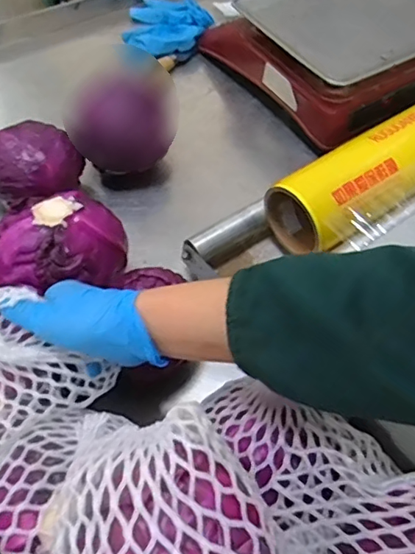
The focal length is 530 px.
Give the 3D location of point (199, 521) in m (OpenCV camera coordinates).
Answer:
(-0.004, 0.121, 0.281)

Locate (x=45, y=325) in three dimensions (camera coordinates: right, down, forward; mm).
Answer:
(-121, 34, 402)

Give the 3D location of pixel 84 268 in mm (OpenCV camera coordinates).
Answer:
(-115, -9, 498)

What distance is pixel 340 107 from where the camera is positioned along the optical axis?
0.681m

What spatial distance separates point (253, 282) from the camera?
0.353m

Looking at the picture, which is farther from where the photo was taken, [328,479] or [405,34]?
[405,34]

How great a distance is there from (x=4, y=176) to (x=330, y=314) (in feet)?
1.401

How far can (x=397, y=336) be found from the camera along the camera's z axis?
1.001ft

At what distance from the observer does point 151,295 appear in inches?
14.62

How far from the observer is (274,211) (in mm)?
609

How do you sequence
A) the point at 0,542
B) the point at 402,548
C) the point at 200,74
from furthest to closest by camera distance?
the point at 200,74
the point at 0,542
the point at 402,548

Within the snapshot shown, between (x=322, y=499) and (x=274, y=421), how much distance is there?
0.200 feet

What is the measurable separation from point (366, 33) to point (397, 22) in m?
0.071

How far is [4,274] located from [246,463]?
27.7 cm

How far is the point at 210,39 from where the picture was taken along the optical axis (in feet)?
2.704

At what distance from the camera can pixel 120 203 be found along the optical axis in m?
0.672

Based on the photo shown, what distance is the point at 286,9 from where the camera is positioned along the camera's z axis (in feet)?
2.351

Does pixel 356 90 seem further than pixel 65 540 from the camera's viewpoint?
Yes

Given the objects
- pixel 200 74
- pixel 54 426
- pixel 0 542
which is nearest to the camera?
pixel 0 542

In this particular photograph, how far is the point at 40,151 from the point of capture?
59.0cm

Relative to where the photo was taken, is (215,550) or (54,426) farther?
(54,426)

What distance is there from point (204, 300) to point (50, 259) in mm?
193

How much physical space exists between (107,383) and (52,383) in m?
0.046
